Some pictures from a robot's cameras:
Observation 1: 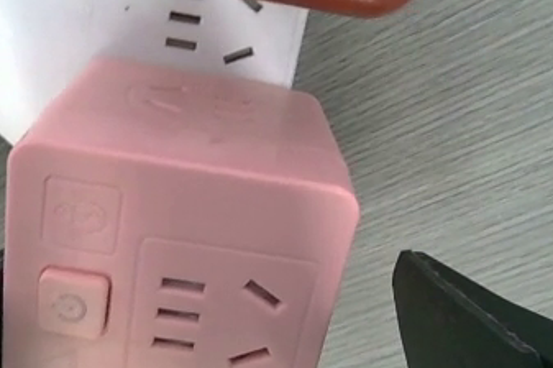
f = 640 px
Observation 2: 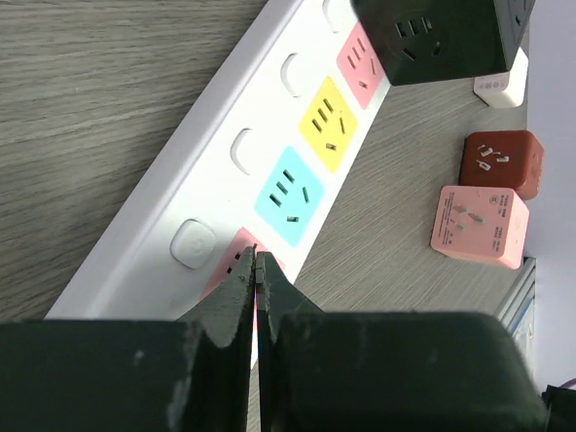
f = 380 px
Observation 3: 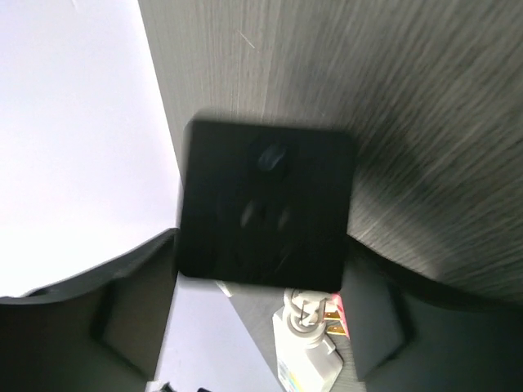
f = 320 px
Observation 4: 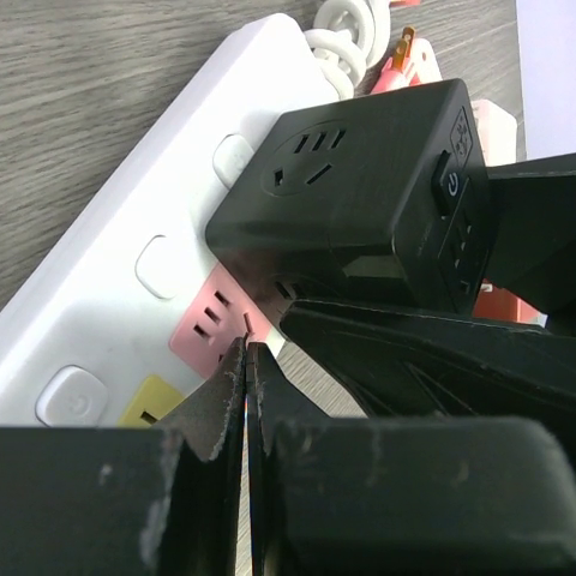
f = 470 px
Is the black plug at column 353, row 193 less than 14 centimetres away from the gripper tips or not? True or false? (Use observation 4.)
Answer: True
